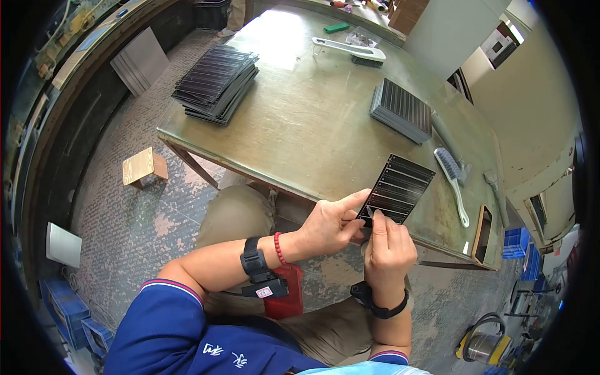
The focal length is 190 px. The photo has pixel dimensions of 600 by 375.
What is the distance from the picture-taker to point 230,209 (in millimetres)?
306

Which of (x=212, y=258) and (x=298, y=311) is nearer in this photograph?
(x=212, y=258)

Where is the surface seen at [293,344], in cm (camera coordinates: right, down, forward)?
(-0.3, 35.6, 30.7)

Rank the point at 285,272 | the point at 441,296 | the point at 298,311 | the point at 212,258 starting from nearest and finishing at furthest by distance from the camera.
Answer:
the point at 212,258
the point at 298,311
the point at 285,272
the point at 441,296

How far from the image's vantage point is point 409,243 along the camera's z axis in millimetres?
224

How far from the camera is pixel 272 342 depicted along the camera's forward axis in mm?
240

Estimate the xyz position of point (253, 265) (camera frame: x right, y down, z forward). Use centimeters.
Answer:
(-5.9, 12.1, 25.2)

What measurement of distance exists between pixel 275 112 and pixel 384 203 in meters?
0.242

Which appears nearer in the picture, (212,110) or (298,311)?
(212,110)

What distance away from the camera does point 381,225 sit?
9.61 inches

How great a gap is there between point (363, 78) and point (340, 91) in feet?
0.317

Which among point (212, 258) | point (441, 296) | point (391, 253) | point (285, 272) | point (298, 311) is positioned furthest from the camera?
point (441, 296)

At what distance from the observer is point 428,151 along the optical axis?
14.18 inches

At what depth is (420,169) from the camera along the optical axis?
0.770 feet

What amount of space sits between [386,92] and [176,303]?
488mm

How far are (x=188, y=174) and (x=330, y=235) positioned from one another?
105.5 cm

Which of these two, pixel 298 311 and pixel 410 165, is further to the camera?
pixel 298 311

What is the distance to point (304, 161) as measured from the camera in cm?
31.5

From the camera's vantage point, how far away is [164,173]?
988 millimetres

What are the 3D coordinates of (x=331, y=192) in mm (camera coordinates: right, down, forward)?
(60, 18, 307)

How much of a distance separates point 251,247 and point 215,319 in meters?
0.244

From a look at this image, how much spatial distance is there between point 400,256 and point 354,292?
0.441 ft

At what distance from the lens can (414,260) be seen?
0.712 feet
